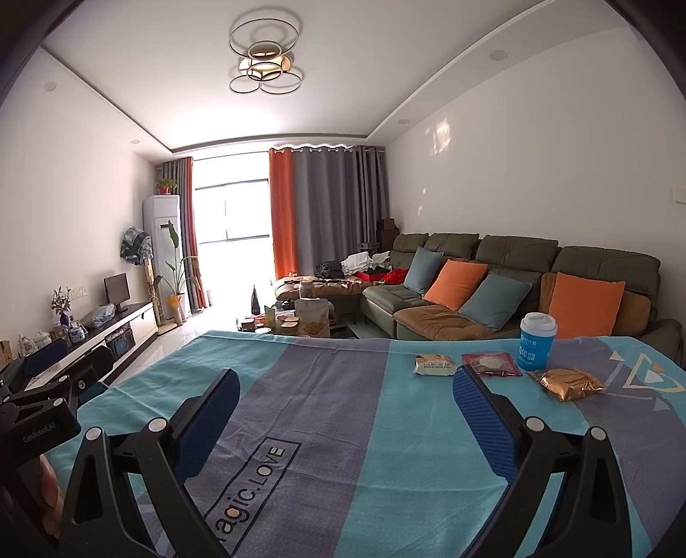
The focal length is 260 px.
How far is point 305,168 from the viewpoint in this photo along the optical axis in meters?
3.491

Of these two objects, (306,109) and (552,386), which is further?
(306,109)

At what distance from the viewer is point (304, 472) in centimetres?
18.5

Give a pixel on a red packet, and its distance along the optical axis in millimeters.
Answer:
[491,364], 328 millimeters

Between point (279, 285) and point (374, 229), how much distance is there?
5.865 ft

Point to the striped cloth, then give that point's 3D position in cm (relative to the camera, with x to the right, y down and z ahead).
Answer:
(343,386), at (-0.3, 11.3, 31.8)

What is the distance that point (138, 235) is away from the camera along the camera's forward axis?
2380 mm

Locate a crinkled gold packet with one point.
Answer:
(568, 383)

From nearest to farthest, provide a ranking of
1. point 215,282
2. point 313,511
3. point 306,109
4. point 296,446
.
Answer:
1. point 313,511
2. point 296,446
3. point 306,109
4. point 215,282

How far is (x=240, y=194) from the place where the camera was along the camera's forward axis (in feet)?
11.555

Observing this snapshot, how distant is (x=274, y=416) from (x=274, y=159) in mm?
3887

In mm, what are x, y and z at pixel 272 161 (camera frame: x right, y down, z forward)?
(-1056, -1963, 3363)

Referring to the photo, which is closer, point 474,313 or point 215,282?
point 474,313

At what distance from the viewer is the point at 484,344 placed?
0.392 meters

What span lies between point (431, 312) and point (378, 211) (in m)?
2.597

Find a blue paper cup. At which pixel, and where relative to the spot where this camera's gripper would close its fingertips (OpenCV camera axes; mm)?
[537, 341], offset (262, 26, 159)

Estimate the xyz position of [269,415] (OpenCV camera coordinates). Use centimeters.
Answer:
(-8.5, 13.2, 26.3)

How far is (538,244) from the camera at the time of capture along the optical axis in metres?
1.291

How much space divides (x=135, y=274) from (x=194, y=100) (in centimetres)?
208.8

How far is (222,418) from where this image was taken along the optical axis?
0.085 m

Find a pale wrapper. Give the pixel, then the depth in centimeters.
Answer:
(434, 365), 33.4 centimeters

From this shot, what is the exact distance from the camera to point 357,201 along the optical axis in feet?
12.276
